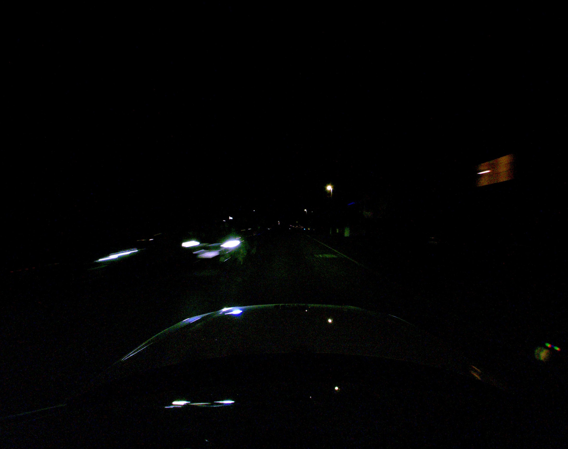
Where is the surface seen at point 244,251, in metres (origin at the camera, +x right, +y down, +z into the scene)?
(-1.70, 1.11, 8.37)

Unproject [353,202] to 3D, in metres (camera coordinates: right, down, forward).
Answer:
(8.92, -2.82, 28.77)

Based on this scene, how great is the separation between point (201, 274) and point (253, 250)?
4.46 meters

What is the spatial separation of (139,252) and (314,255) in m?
6.96

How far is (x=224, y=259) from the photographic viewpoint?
25.2ft

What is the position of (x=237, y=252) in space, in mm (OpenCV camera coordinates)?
(-1819, 1059, 7716)

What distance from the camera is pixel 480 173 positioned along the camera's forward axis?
12513 millimetres

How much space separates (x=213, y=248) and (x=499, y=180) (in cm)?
1301

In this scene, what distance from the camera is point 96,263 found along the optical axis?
5146 mm

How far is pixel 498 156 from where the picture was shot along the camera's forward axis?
988cm

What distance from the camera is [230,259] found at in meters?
7.83

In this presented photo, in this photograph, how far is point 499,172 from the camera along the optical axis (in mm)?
9889

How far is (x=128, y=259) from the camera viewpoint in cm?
610

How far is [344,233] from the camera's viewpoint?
26156 millimetres

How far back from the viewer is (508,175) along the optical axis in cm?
952
